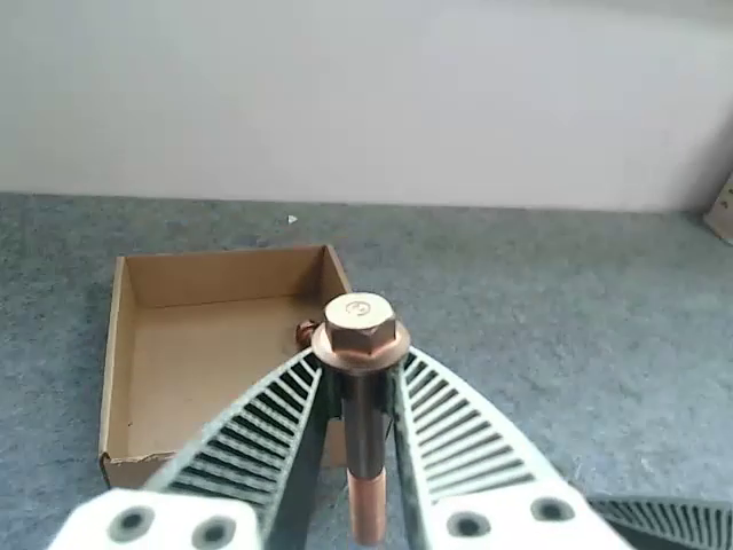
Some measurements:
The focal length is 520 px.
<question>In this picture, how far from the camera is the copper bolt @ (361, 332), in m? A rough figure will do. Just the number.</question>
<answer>0.11</answer>
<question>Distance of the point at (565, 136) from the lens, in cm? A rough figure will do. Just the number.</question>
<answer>54</answer>
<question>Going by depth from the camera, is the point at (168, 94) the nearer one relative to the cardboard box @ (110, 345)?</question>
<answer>no</answer>
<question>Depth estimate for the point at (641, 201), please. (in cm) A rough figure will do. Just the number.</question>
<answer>61</answer>
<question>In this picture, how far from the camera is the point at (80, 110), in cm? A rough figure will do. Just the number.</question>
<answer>43</answer>
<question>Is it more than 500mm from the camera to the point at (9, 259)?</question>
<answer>no</answer>
